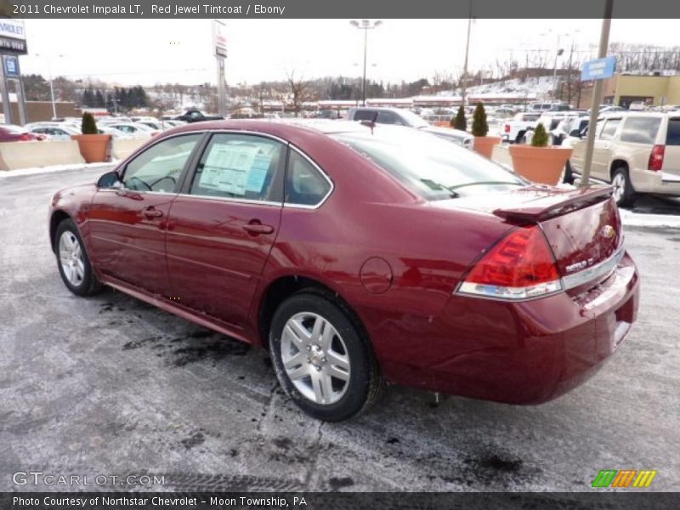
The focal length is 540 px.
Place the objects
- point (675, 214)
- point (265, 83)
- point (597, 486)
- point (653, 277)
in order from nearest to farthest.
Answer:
point (597, 486), point (653, 277), point (675, 214), point (265, 83)

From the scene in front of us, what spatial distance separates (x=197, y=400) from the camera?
3143 mm

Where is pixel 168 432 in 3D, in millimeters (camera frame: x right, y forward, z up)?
(-892, 2838, -923)

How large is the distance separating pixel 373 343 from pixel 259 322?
83cm

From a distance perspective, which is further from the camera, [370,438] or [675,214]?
[675,214]

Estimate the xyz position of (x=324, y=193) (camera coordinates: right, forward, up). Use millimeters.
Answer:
(-82, 2855, 323)

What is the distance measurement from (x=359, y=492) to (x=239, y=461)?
606 millimetres

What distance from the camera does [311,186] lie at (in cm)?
293

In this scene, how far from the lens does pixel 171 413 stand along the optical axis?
9.87 ft

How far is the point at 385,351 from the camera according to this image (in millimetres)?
2584

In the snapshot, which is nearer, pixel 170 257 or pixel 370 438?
pixel 370 438

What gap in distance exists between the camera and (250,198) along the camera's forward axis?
10.5 ft

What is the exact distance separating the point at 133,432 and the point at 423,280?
1.71 meters

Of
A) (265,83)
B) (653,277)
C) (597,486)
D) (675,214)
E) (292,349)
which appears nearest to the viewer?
(597,486)

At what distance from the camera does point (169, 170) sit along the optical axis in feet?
12.6

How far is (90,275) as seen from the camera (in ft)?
15.5

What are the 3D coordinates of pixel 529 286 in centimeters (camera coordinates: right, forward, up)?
(79, 226, -13)

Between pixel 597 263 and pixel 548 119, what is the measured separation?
24.3 m

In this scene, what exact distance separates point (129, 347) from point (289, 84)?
4362 cm

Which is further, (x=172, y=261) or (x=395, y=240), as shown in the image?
(x=172, y=261)

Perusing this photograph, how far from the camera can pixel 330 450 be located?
8.86ft

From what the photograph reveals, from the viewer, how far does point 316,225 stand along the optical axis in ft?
9.11

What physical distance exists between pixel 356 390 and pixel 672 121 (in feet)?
28.9
